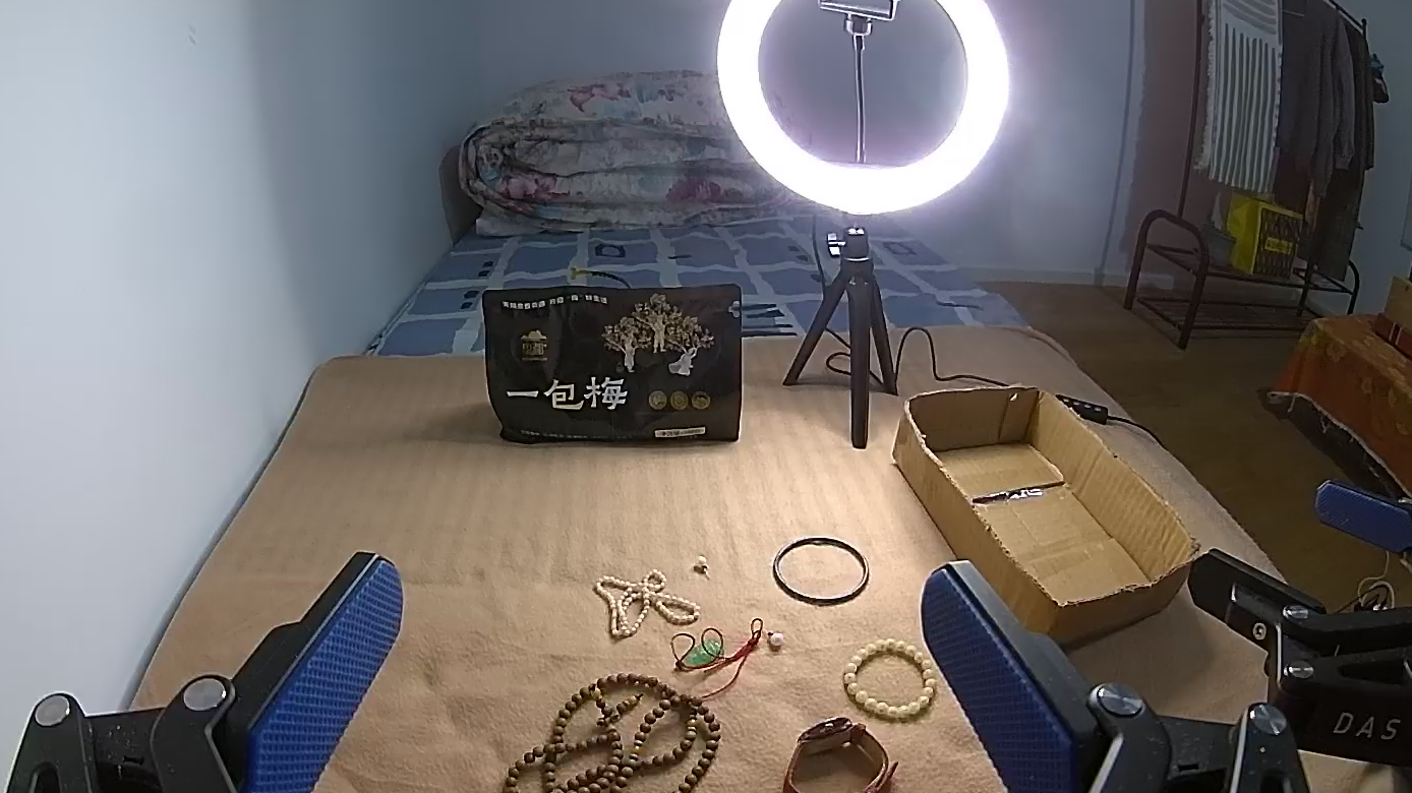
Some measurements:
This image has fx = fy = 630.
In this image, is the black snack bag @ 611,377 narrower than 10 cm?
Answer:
No
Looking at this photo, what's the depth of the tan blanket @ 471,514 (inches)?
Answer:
20
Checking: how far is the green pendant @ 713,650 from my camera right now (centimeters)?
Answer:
37
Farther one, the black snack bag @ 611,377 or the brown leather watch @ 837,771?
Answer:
black snack bag
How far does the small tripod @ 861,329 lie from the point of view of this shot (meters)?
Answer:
0.57
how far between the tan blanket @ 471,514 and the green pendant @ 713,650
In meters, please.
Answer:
0.23
